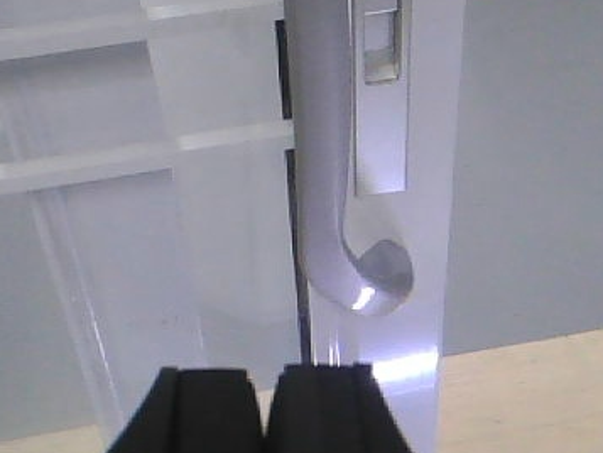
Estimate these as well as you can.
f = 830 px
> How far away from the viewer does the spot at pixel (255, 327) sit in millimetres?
481 mm
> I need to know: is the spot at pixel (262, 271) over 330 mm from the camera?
yes
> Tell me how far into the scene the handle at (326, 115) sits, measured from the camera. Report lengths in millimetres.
346 mm
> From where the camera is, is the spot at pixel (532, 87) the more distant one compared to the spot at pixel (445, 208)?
yes
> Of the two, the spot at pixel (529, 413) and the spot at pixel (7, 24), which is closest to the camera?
the spot at pixel (7, 24)
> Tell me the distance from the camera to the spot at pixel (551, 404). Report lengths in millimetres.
1298 mm
